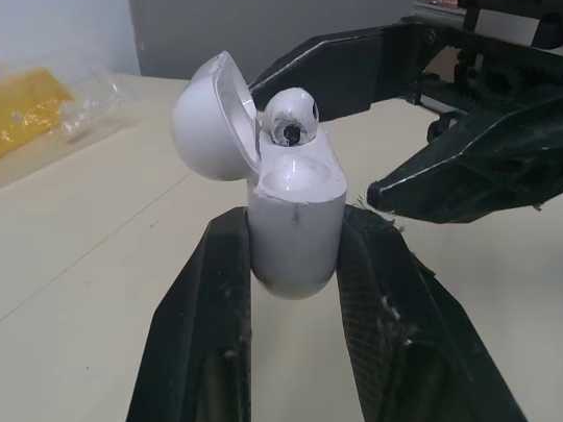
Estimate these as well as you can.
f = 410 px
Say the depth of the lid located at (211, 116). Use millimetres. Tell me briefly.

The camera sees the lid located at (211, 116) at a depth of 77 millimetres.

Figure out the length of the lid located at (211, 116). Use millimetres. Tell me briefly.

The object referred to as the lid located at (211, 116) is roughly 27 millimetres long.

How far is the white earbud located at (288, 118) from where the picture was taken? Use millimetres. Tell me briefly.

The white earbud located at (288, 118) has a depth from the camera of 84 millimetres.

